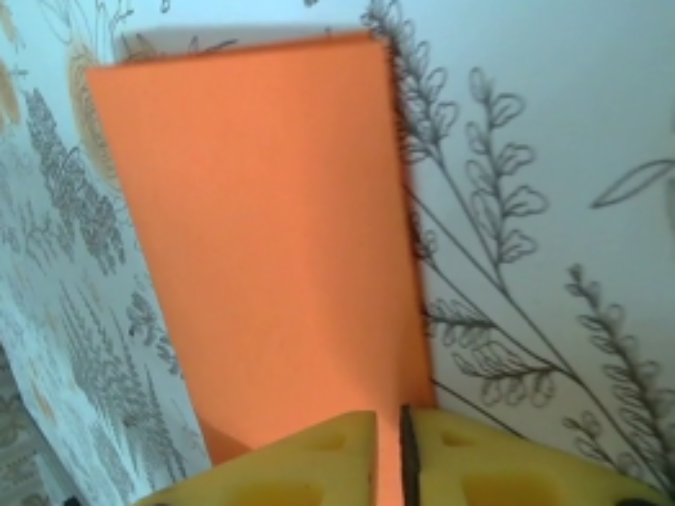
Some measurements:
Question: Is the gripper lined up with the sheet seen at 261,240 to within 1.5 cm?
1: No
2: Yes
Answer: 1

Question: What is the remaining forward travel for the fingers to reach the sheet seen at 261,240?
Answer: 2.0 cm

